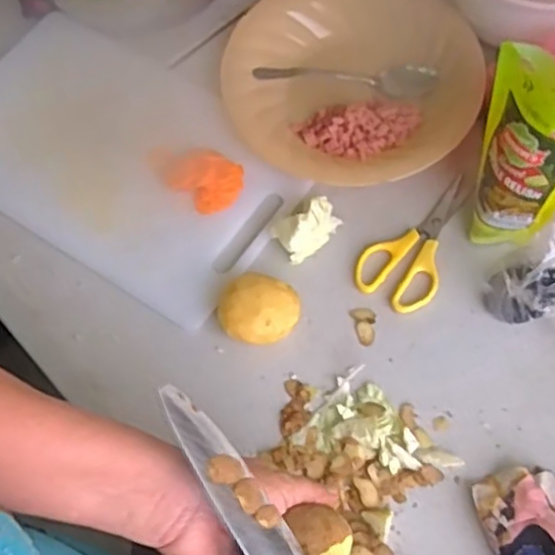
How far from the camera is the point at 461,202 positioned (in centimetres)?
61.8

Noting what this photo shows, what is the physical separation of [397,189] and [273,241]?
124 millimetres

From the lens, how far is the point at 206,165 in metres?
0.621

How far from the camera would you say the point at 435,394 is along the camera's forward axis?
0.536m

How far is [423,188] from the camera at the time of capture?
627mm

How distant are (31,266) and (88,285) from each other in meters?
0.054

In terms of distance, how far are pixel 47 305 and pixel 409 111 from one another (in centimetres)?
35.8

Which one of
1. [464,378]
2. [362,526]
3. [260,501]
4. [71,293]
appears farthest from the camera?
[71,293]

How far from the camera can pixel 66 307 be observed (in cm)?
59.0

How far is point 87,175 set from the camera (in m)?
0.638

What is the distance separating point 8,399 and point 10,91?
0.428m

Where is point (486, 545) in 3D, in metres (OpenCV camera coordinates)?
(0.149, 0.190, 0.475)

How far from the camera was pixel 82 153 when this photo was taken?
0.647 metres

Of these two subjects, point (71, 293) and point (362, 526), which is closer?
point (362, 526)

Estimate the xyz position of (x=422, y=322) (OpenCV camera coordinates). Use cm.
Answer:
(11.9, 3.7, 56.6)

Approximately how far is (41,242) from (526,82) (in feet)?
1.342

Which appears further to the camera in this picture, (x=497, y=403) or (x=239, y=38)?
(x=239, y=38)

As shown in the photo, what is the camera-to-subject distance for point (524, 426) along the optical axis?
0.517 m

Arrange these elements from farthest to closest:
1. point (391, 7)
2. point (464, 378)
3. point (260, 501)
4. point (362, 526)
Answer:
point (391, 7) > point (464, 378) > point (362, 526) > point (260, 501)

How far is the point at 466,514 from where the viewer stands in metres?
0.489

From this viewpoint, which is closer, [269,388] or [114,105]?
[269,388]

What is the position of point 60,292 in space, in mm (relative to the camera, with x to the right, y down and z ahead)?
(-182, 14, 598)

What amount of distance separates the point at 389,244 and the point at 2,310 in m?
0.331
